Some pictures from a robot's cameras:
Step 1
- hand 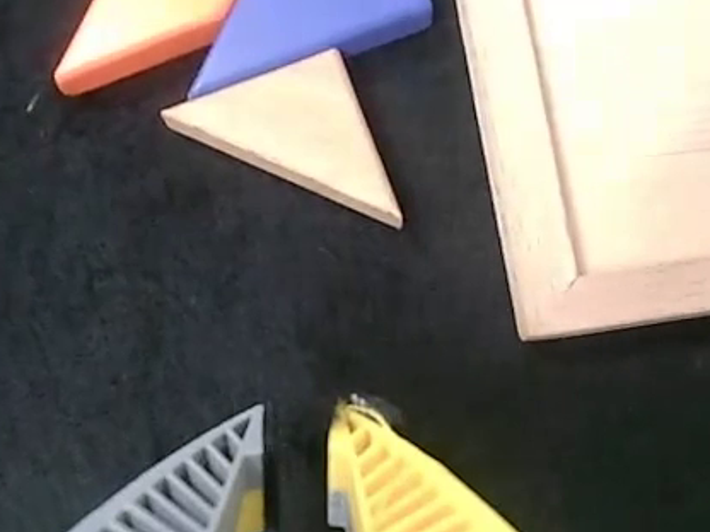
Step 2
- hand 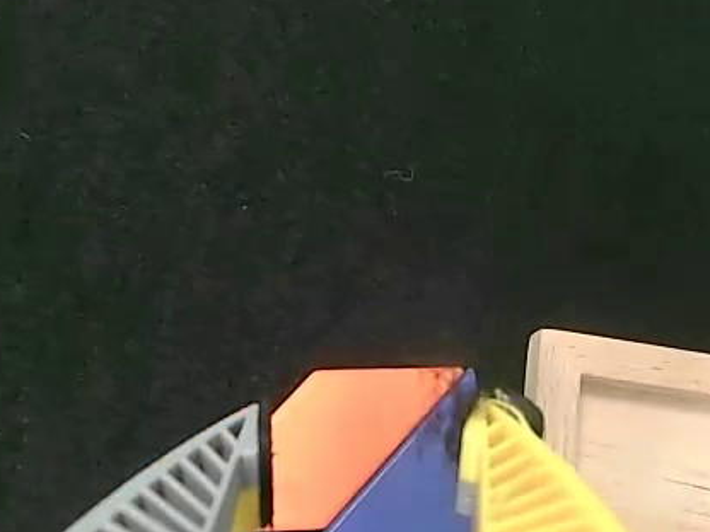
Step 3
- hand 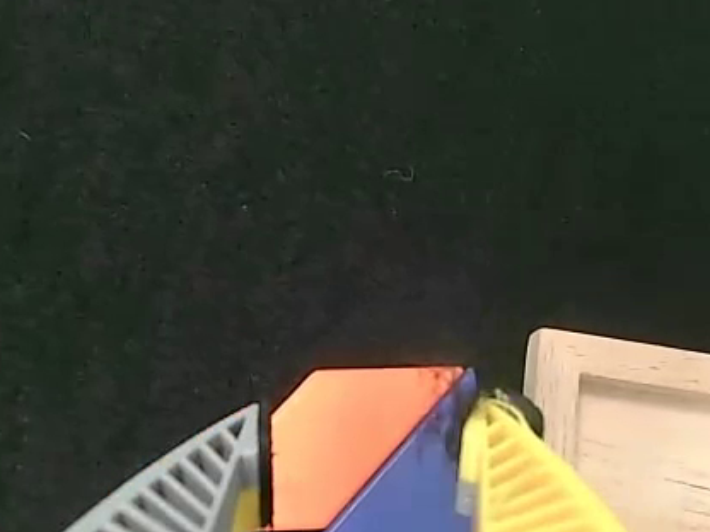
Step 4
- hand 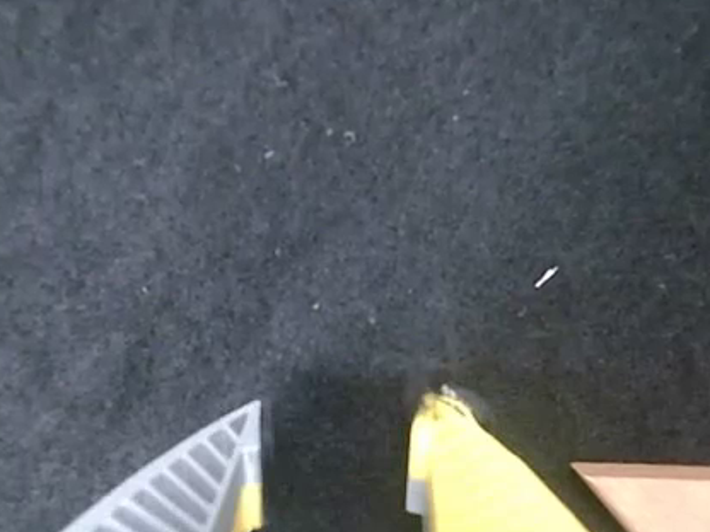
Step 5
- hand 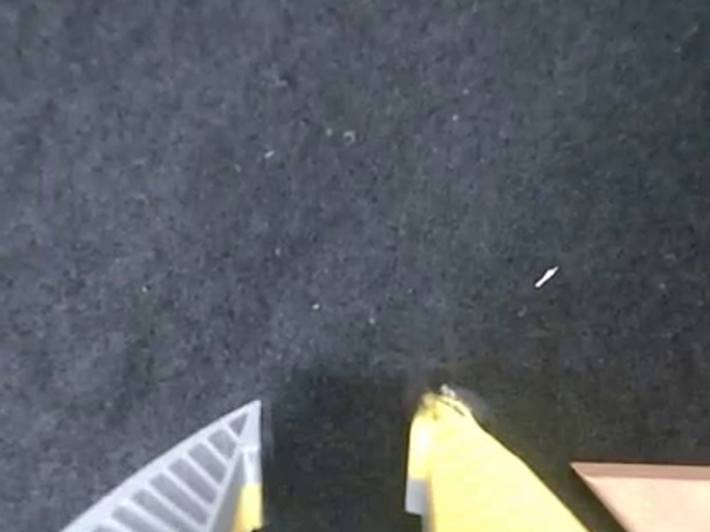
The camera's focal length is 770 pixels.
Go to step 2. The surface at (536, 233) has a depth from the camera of 192 millimeters.
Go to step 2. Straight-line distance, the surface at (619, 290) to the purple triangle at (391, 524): 79 millimeters.
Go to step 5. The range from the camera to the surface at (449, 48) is 124 millimeters.
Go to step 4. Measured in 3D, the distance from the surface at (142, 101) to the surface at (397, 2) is 42 millimeters.
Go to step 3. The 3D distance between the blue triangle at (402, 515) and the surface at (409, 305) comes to 49 millimeters.
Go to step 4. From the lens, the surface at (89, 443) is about 127 millimeters away.
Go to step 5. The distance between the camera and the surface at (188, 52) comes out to 120 millimeters.
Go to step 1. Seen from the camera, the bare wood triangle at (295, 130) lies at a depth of 136 millimeters.
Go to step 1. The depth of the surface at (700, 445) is 132 millimeters.
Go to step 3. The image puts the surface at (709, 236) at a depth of 197 millimeters.
